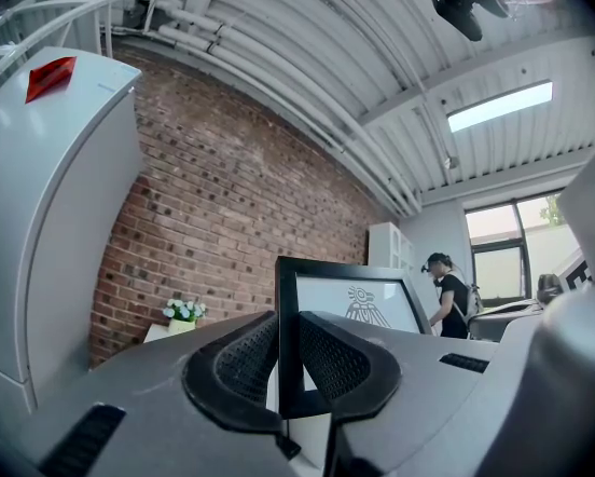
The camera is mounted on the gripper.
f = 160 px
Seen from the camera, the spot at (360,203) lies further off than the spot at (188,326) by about 129 cm.
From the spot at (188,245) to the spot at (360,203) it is 182 cm.
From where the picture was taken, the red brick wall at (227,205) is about 92 cm away.
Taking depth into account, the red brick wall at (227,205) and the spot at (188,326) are 69 cm apart.
